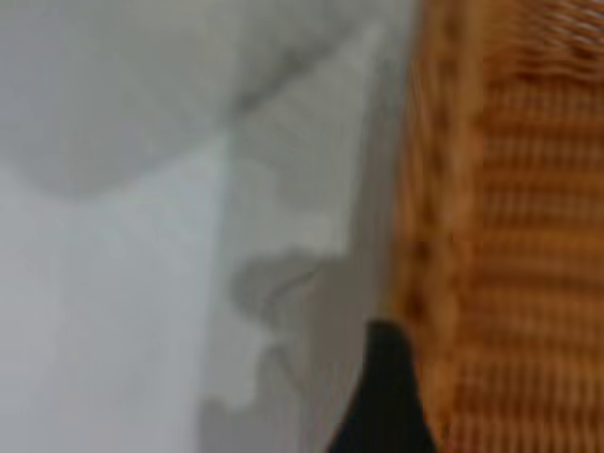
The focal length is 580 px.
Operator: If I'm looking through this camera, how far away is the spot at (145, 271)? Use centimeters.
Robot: 26 cm
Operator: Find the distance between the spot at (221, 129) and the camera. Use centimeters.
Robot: 27 cm
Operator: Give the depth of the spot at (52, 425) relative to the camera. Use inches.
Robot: 10 in
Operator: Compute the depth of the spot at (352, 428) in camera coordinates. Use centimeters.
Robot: 9 cm
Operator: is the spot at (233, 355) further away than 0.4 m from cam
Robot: no
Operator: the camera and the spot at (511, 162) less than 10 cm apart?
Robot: no
